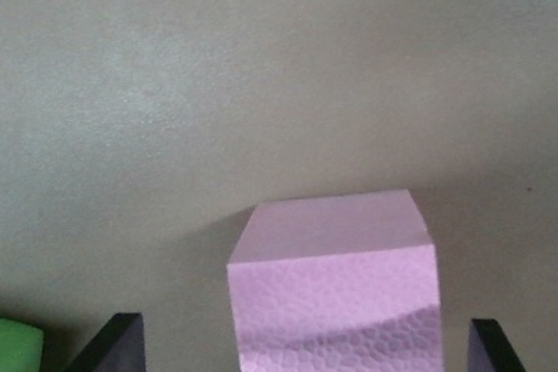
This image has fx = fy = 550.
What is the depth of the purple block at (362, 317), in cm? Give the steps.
Physical span ≈ 5.7 cm
Edges: (237, 329), (438, 311)
Apparent span = √((438 − 237)² + (329 − 311)²) = 202 px
Depth = focal length × physical span ÷ apparent span = 550 × 5.7 ÷ 202 = 15.5 cm
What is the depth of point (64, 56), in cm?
20.9
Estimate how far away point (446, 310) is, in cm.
22.2
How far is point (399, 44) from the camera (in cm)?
20.7
